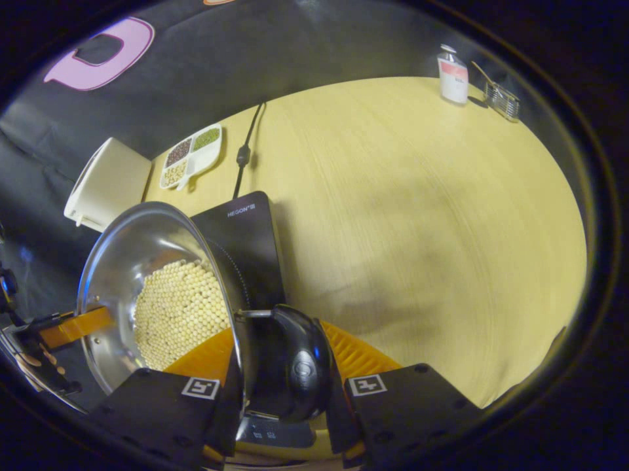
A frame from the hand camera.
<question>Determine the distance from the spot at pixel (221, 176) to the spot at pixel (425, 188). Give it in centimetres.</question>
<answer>Roughly 28.4cm.</answer>
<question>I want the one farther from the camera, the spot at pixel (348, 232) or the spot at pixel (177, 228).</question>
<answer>It would be the spot at pixel (348, 232).</answer>
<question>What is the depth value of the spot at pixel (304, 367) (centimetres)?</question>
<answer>Estimated at 7.5cm.</answer>
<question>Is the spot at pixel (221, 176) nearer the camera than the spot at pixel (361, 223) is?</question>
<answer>no</answer>
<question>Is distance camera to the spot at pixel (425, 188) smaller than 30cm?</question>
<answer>yes</answer>
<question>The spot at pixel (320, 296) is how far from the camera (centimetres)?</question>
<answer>19.8cm, roughly.</answer>
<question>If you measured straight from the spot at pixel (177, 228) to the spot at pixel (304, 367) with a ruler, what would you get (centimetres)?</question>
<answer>approx 15.8cm</answer>
